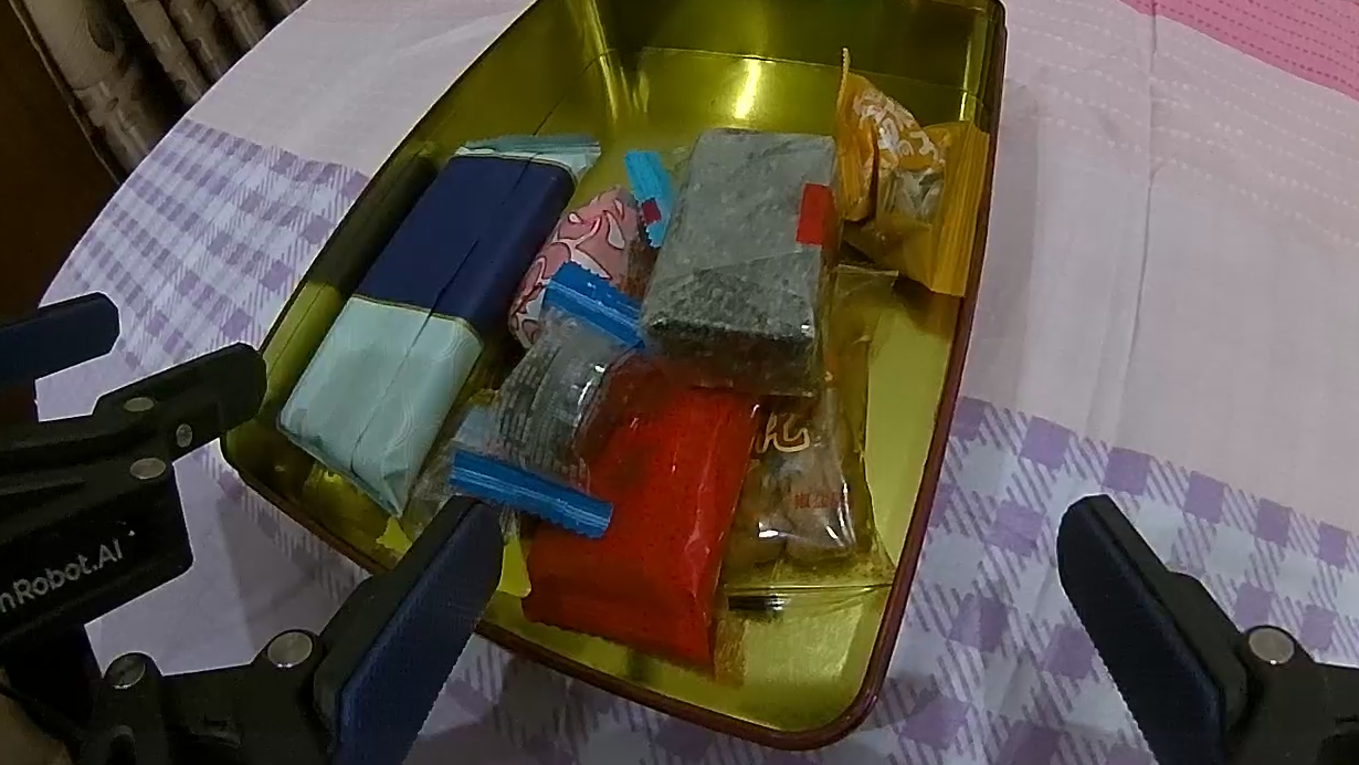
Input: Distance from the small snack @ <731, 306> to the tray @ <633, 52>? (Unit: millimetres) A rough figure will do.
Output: approx. 195mm
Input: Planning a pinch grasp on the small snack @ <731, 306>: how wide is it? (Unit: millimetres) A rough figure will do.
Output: approx. 36mm
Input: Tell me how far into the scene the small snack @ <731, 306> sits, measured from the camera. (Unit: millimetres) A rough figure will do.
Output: approx. 135mm
